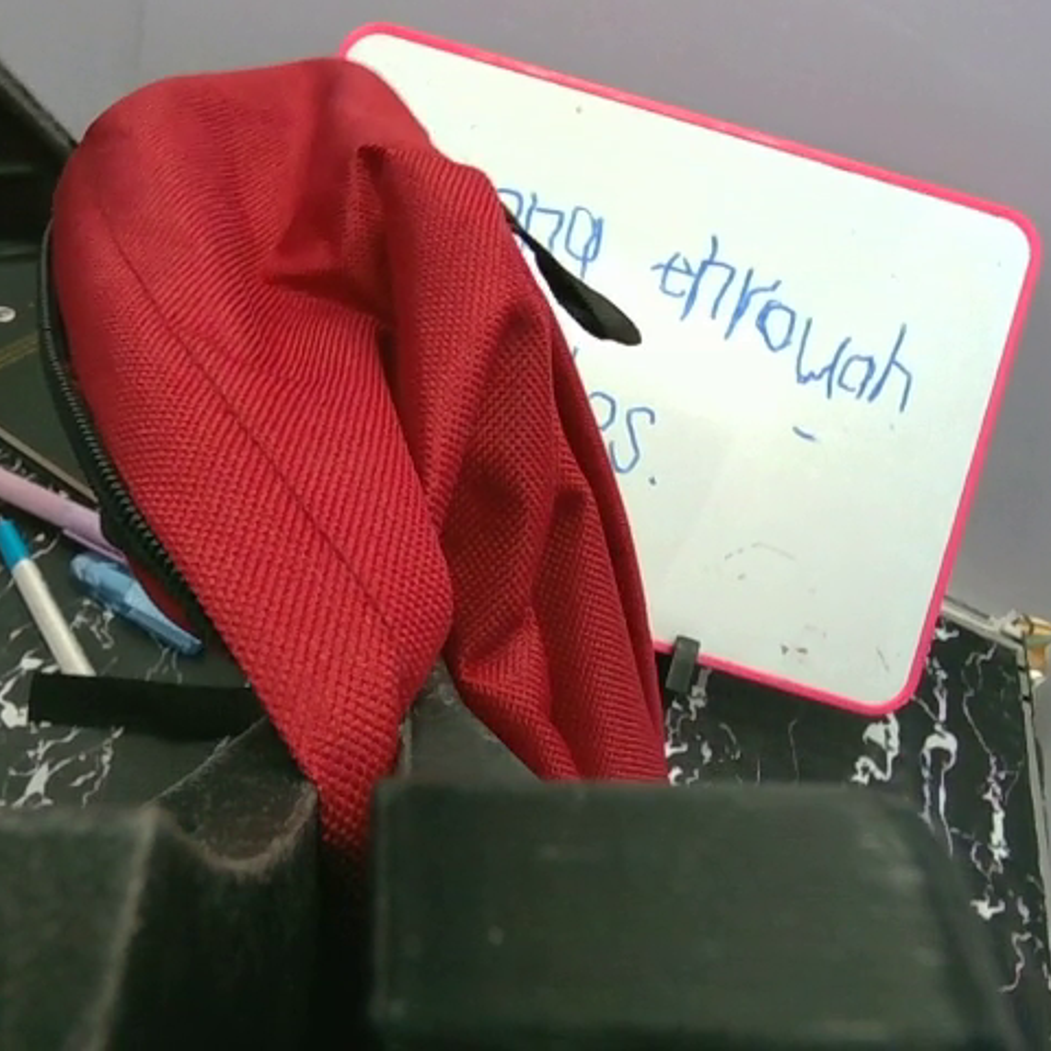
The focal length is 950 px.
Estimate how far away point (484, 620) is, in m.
0.130
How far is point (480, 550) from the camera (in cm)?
13.1
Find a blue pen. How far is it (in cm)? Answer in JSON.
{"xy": [101, 574], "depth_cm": 49.6}
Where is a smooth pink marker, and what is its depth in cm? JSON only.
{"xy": [22, 493], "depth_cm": 51.1}
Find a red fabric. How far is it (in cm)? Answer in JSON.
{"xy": [327, 371], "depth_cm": 11.8}
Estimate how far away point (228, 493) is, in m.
0.102
